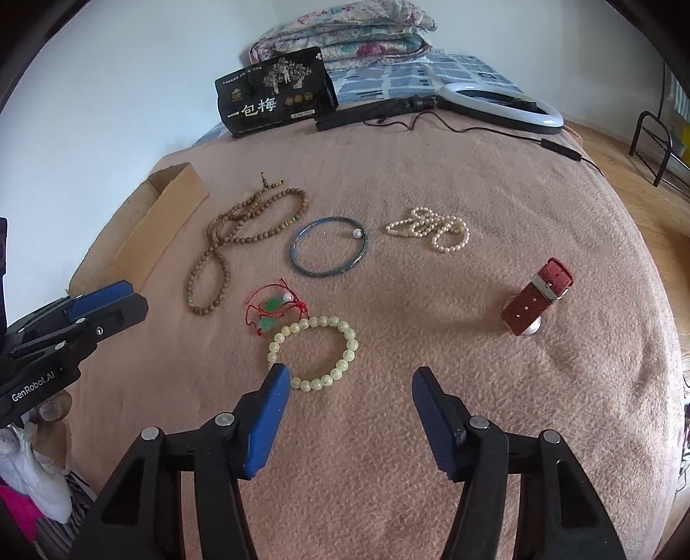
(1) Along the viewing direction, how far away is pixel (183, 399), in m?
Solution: Maybe 0.182 meters.
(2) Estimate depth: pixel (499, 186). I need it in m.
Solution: Maybe 0.229 meters.
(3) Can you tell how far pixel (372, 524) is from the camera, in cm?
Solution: Pixel (372, 524) sits about 11.6 centimeters away.
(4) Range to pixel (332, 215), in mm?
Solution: About 253 millimeters.
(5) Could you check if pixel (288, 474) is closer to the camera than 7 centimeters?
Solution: no
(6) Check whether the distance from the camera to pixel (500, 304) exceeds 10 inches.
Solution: no
